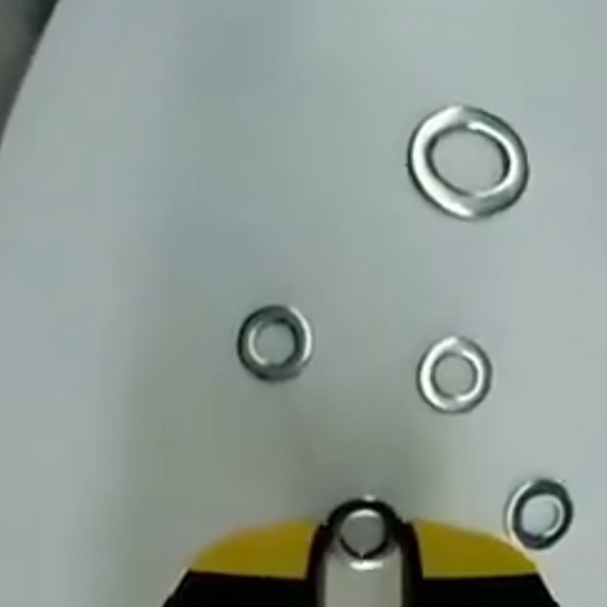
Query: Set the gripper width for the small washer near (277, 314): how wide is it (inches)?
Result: 0.7 in.
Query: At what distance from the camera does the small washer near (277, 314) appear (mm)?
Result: 133 mm.
